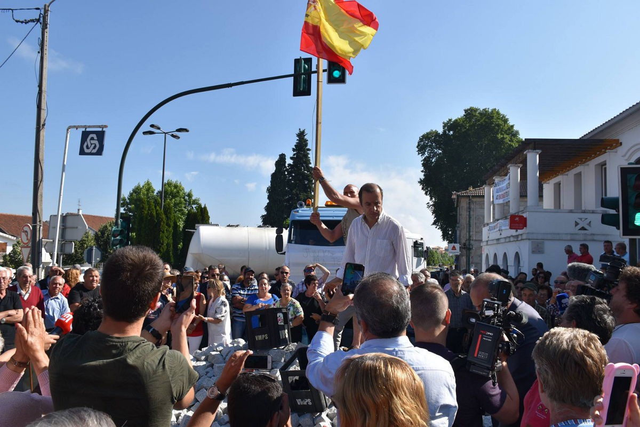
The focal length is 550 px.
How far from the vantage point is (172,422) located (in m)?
6.43

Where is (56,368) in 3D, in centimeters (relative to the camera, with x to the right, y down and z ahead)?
(-123, 72, 257)

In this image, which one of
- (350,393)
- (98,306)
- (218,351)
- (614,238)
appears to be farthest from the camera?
(614,238)

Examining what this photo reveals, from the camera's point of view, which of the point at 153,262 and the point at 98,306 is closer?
the point at 153,262

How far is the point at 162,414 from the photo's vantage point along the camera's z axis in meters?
2.60

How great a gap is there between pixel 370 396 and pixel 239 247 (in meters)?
24.2

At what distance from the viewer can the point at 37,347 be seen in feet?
9.52

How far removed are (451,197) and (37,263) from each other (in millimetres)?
41778

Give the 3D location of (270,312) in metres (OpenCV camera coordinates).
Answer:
(-0.41, 0.82, 4.55)

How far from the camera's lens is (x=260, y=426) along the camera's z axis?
10.4 ft

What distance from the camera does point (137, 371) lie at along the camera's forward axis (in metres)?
2.51

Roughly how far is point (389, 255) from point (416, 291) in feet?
5.77

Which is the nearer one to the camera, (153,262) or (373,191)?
(153,262)

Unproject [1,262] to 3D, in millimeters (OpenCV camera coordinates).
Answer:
(-30980, 4804, 53656)

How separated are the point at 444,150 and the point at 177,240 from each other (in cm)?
2700

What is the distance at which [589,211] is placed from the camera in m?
24.1

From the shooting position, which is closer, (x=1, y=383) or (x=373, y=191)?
(x=1, y=383)

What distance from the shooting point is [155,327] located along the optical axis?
315 cm

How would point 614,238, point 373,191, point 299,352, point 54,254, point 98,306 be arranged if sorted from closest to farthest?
point 98,306
point 373,191
point 299,352
point 54,254
point 614,238

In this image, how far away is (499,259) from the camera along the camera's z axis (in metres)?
30.4

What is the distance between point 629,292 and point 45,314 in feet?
25.6

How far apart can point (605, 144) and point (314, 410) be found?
834 inches

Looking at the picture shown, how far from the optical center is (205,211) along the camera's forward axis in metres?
47.7
